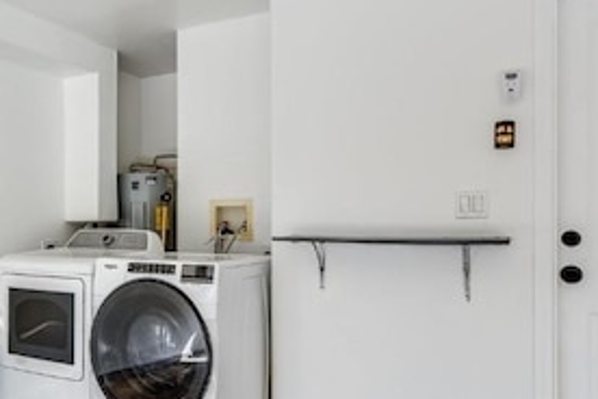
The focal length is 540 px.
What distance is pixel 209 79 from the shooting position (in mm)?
3634

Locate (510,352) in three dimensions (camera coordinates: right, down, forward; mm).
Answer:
(806, 630, 2428)

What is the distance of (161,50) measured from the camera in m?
4.02

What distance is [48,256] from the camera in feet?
9.01

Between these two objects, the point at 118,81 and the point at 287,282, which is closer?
the point at 287,282

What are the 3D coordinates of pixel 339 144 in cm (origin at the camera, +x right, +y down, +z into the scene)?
(15, -25, 268)

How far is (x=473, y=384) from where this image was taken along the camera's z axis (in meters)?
2.45

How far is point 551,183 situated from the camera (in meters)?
2.43

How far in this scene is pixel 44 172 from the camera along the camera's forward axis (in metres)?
3.58

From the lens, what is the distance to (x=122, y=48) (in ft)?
12.9

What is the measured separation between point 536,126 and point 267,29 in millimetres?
1724

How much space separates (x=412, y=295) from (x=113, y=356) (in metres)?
1.39

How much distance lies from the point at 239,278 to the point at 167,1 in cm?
173

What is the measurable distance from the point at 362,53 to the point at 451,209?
2.66 ft

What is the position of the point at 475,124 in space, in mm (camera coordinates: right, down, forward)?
(681, -301, 2518)

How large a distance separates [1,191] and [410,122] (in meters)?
2.49

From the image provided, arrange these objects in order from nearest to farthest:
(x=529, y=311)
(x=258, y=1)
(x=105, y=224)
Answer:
(x=529, y=311), (x=258, y=1), (x=105, y=224)

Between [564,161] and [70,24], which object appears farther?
[70,24]

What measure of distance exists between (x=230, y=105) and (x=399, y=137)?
54.3 inches

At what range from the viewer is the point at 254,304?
264 cm

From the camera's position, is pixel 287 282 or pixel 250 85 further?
pixel 250 85

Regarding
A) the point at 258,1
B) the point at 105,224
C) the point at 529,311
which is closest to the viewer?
the point at 529,311

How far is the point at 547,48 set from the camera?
2.47 meters
